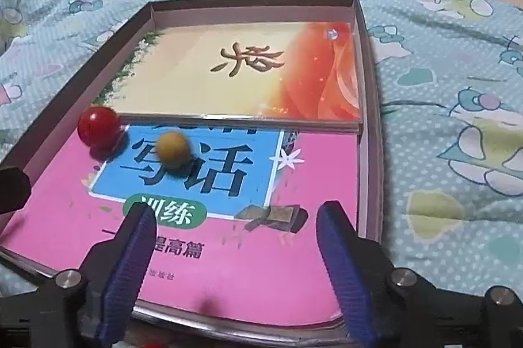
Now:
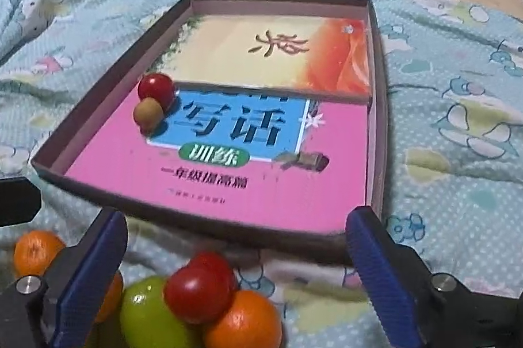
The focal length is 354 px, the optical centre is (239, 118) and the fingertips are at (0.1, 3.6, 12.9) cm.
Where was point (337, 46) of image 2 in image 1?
[318, 58]
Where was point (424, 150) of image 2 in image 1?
[432, 193]
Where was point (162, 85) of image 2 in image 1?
[104, 121]
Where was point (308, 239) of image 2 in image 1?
[277, 333]
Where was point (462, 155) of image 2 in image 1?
[479, 196]
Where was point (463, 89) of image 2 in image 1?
[474, 104]
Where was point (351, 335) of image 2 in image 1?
out of view
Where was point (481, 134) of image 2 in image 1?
[500, 164]
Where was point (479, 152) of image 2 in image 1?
[500, 190]
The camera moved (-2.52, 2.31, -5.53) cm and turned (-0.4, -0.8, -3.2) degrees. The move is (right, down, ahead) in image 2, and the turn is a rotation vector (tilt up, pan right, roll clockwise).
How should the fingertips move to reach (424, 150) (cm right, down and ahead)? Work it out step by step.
Match in image 1: (432, 193)
Lens distortion: too large to triangulate
Depth ≈ 22.4 cm
Right of the camera ≈ 13.1 cm
Down from the camera ≈ 2.3 cm
Offset = (right, down, depth) - fingertips = (13.1, 2.3, 22.4) - (0.1, 3.6, 12.9) = (13.0, -1.3, 9.5) cm
Between the fingers? no
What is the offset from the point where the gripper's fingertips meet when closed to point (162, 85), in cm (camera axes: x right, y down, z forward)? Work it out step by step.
Match in image 1: (104, 121)
Lens distortion: too large to triangulate
Depth ≈ 28.5 cm
Right of the camera = (x - centre x) · depth / focal length = (162 - 239) · 28.5 / 354 = -6.2 cm
Down from the camera = (y - centre y) · depth / focal length = (85 - 118) · 28.5 / 354 = -2.7 cm
Offset = (right, down, depth) - fingertips = (-6.2, -2.7, 28.5) - (0.1, 3.6, 12.9) = (-6.3, -6.3, 15.6) cm
Between the fingers? no
